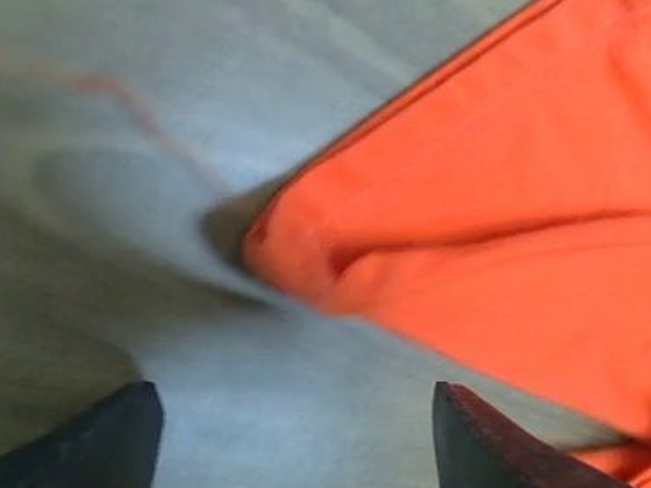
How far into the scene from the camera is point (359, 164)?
0.160 m

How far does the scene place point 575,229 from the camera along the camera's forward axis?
7.76 inches

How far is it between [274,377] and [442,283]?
50mm

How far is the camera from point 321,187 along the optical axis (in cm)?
15.6

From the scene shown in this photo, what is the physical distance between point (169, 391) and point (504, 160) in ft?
0.334

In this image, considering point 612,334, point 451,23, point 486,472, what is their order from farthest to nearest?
point 612,334
point 451,23
point 486,472

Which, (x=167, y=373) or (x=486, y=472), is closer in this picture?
(x=486, y=472)

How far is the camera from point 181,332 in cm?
15.1

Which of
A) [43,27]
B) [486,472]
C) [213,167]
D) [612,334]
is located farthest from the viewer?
[612,334]

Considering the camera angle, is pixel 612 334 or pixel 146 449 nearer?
pixel 146 449

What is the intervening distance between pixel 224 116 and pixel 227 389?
0.201 feet

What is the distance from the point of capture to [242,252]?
15.4cm

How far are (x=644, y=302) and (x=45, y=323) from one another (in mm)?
180

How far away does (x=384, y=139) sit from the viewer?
0.533ft

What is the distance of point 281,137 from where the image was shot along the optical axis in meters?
0.153

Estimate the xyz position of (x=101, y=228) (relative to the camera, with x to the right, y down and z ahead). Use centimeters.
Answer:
(-4.4, -0.3, 13.8)

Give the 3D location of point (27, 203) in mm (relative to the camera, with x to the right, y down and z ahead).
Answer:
(-55, -7, 130)

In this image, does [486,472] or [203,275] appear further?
[203,275]

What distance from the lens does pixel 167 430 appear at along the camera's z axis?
0.505 feet

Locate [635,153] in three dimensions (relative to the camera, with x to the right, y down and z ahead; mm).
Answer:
(91, -26, 206)

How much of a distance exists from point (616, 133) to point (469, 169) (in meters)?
0.054

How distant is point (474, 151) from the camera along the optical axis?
176mm

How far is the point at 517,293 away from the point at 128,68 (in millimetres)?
119
